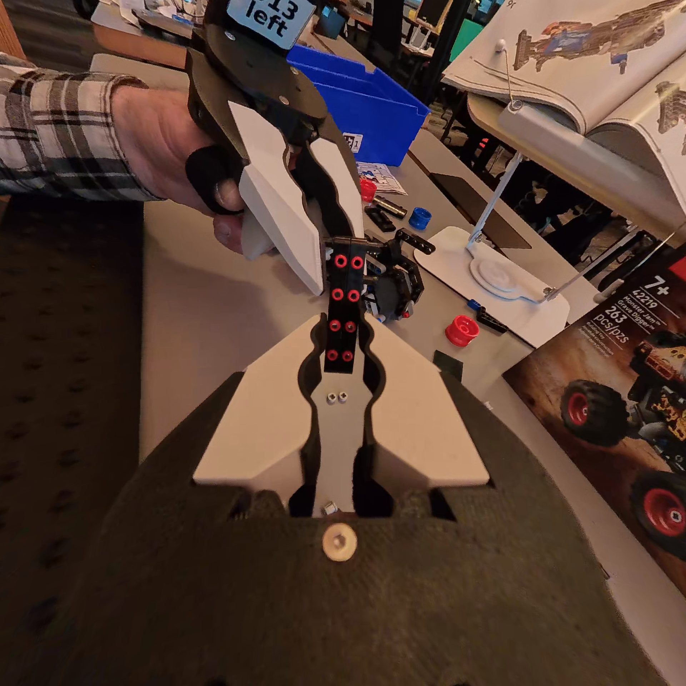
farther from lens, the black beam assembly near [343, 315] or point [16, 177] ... Point [16, 177].
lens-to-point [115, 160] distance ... 21.8 cm.
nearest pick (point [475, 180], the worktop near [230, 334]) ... The worktop near [230, 334].
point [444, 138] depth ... 209.8 cm.
